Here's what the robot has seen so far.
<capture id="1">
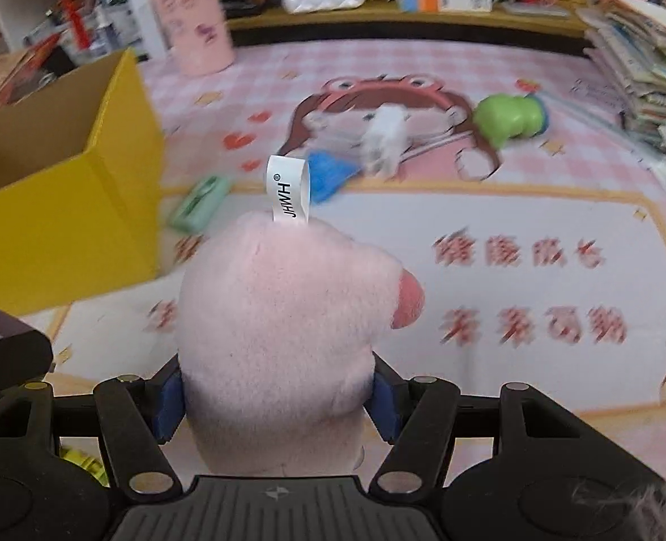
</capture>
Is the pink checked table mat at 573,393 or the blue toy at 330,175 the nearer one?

the pink checked table mat

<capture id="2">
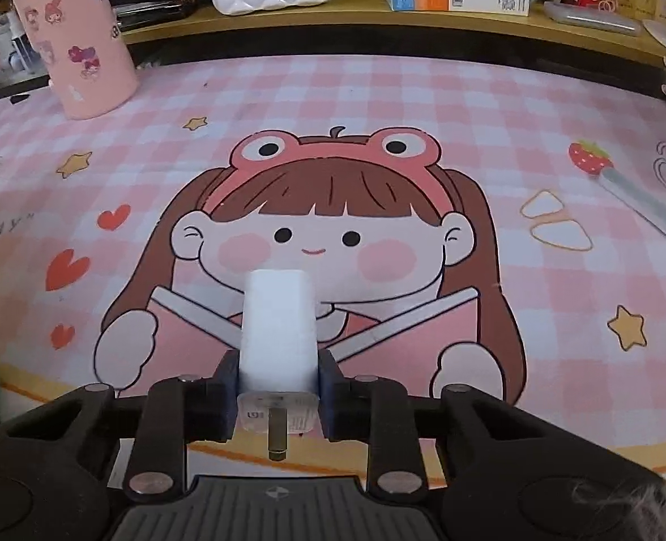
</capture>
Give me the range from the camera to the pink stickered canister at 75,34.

approximately 0.292 meters

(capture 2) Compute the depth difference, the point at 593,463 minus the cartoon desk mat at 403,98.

approximately -0.267 meters

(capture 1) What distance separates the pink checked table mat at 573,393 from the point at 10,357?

approximately 0.288 meters

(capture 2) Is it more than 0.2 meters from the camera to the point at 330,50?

yep

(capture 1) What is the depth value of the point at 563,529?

approximately 0.046 meters

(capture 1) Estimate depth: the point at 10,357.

approximately 0.110 meters

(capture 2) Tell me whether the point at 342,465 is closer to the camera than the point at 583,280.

yep

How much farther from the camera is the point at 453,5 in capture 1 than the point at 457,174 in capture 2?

0.293 meters

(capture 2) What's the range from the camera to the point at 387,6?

approximately 0.368 meters

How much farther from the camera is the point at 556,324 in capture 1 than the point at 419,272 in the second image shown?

0.043 meters

